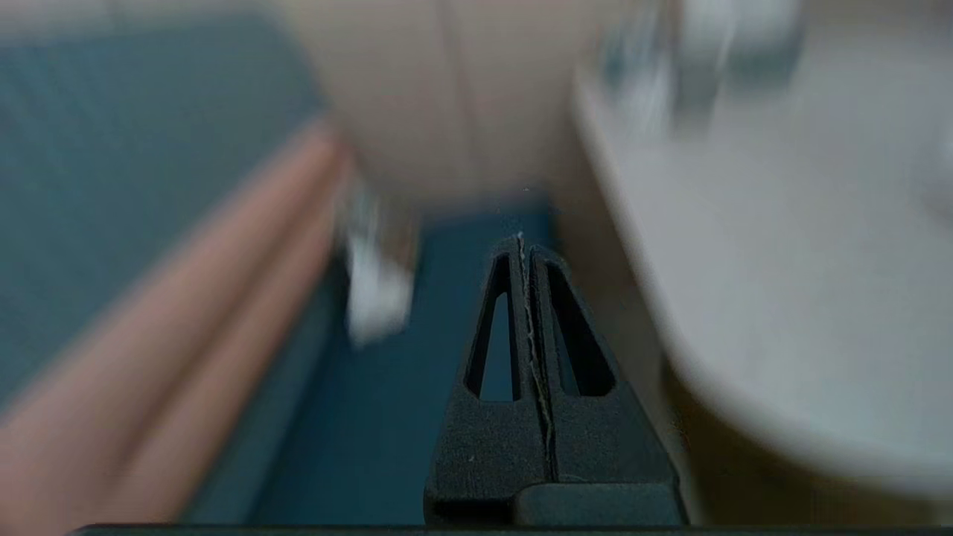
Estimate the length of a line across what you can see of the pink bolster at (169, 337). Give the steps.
True size ≈ 22.4 cm
Endpoints: (128, 295), (241, 410)
Apparent size = √((241 - 128)² + (410 - 295)²) = 161 px
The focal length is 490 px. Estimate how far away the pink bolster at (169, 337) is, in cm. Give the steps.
Distance = focal length · true size / apparent size = 490 · 22.4 / 161 = 68.2 cm
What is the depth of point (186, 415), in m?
0.63
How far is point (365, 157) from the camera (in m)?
1.53
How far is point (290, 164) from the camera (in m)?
1.06
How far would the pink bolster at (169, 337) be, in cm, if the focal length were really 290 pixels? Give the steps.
Distance = focal length · true size / apparent size = 290 · 22.4 / 161 = 40.3 cm
